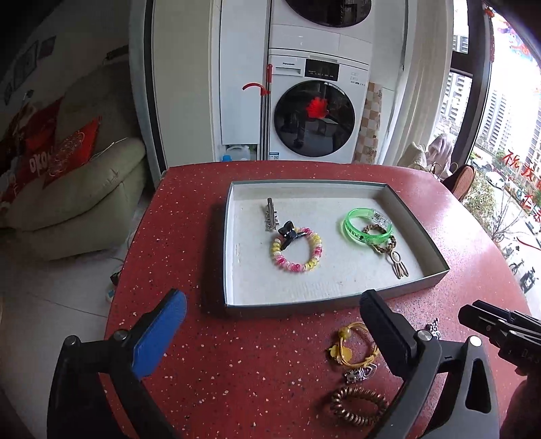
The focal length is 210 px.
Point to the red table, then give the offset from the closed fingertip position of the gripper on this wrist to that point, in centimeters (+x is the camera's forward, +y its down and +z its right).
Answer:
[237, 355], offset (4.4, 8.6, -3.4)

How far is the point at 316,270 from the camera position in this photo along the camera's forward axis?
0.810 ft

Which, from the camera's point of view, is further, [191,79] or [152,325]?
[191,79]

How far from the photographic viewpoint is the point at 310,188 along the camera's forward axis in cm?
34.6

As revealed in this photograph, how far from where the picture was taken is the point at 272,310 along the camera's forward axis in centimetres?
18.5

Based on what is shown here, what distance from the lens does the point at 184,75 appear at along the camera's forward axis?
2.077 ft

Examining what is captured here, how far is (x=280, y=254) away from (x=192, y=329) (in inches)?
5.32

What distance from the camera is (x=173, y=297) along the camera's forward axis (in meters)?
0.097

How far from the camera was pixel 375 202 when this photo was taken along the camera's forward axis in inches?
14.25

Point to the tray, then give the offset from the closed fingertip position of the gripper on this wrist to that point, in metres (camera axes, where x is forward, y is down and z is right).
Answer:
(338, 297), offset (0.055, 0.029, 0.063)

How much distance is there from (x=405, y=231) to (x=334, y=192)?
0.478 feet

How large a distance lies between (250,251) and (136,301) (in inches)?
6.40

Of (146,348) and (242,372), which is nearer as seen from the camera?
(146,348)

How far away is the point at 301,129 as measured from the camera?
3.750 ft

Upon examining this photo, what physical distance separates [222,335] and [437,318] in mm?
269

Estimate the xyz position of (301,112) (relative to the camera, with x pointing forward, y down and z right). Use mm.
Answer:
(1064, -686, 163)

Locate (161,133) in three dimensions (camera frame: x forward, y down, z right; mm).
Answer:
(806, -460, -526)

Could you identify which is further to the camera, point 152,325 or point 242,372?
point 242,372

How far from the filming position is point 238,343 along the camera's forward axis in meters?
0.184
